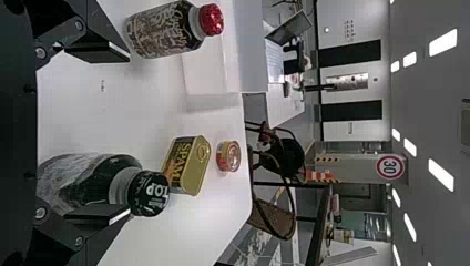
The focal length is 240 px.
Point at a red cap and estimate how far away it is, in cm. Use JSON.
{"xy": [211, 17], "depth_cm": 30.3}
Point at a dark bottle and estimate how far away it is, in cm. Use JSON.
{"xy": [169, 30], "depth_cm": 31.7}
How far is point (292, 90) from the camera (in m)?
1.80
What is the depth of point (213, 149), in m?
0.55
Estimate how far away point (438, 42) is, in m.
4.04
